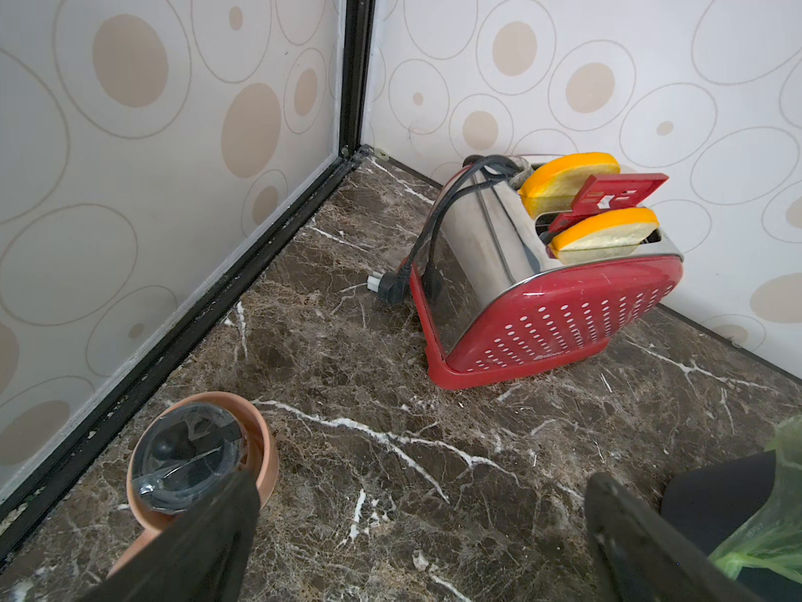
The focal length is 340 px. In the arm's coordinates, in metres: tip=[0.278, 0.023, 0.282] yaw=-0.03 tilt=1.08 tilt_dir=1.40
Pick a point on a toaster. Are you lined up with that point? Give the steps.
Toaster: pixel (516, 312)
Where the gripper would land, going straight down: (341, 527)
Offset right in the picture ≈ 0.116 m
Offset up in the picture ≈ 0.141 m
Picture right, in the arm's axes = (cos(yaw), sin(yaw)) = (cos(-0.03), sin(-0.03)) = (1.000, -0.030)
Picture up, in the arm's axes = (-sin(yaw), cos(yaw)) = (0.030, 1.000)
Move = offset right · picture right + offset up · picture up = 0.116 · (1.000, -0.030) + 0.141 · (0.030, 1.000) = (0.120, 0.138) m
Target = tip + move = (0.278, 0.023) + (0.120, 0.138) = (0.398, 0.161) m
Distance to move = √(0.120² + 0.138²) = 0.183 m
Lined up (within 0.02 m)? 0.183 ≥ 0.02, so no
